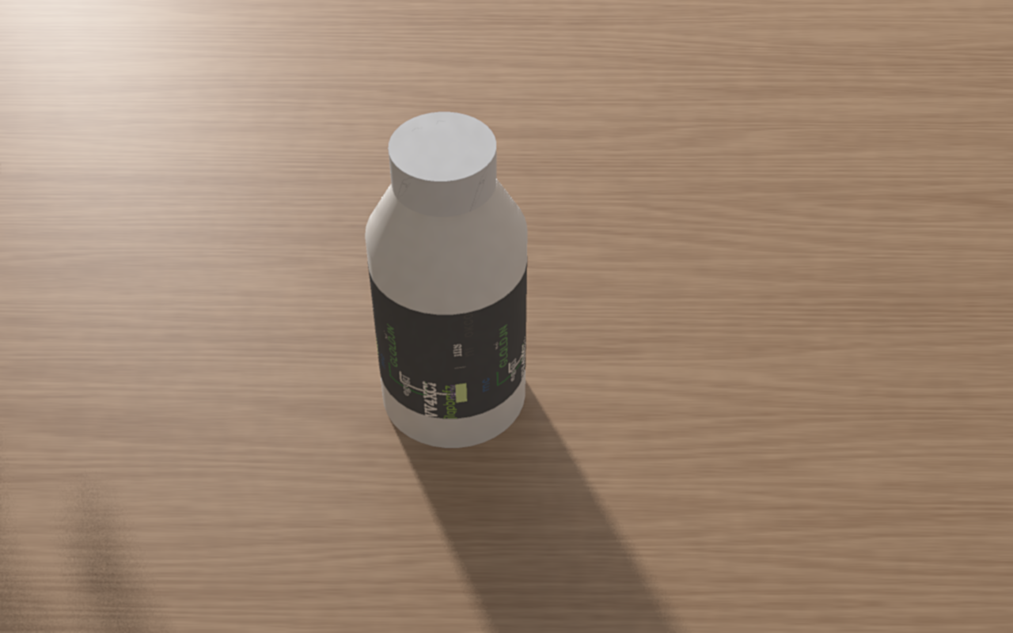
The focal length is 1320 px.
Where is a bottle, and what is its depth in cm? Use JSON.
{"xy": [449, 285], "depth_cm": 37.4}
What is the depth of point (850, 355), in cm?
45.5
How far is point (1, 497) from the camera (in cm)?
41.5
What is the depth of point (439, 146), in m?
0.367
